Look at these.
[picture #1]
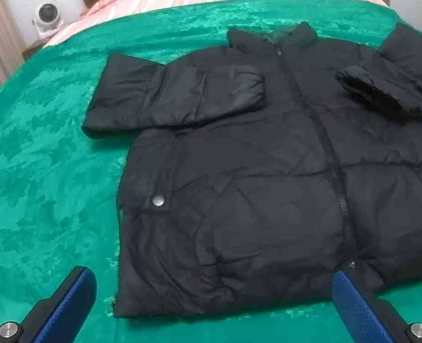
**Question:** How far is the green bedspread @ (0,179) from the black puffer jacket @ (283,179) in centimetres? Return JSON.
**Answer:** {"estimate_cm": 51.6}

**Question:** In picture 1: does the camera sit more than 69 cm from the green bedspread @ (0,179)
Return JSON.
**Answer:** {"estimate": false}

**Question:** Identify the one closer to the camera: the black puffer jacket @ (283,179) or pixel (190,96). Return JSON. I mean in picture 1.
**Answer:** {"estimate": "black puffer jacket @ (283,179)"}

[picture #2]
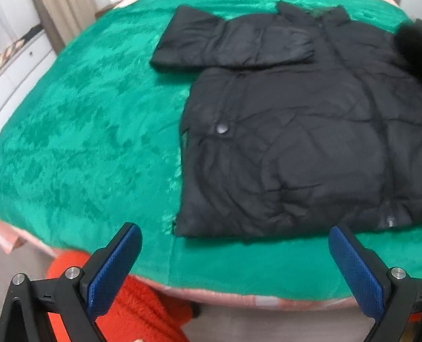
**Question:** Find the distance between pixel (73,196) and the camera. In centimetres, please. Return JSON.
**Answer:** {"estimate_cm": 29.3}

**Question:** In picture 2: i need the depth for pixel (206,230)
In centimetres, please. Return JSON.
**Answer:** {"estimate_cm": 20.7}

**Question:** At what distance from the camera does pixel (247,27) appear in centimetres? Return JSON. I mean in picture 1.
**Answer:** {"estimate_cm": 75.9}

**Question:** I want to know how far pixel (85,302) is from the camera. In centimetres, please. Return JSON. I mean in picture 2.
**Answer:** {"estimate_cm": 6.0}

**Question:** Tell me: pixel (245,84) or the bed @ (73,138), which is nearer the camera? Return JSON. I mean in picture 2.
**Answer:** {"estimate": "pixel (245,84)"}

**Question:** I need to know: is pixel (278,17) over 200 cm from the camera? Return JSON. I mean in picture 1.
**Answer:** {"estimate": false}

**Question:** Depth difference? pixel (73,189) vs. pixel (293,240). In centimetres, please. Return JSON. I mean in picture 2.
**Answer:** {"estimate_cm": 8.8}

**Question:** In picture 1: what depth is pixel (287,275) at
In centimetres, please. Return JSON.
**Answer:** {"estimate_cm": 23.0}

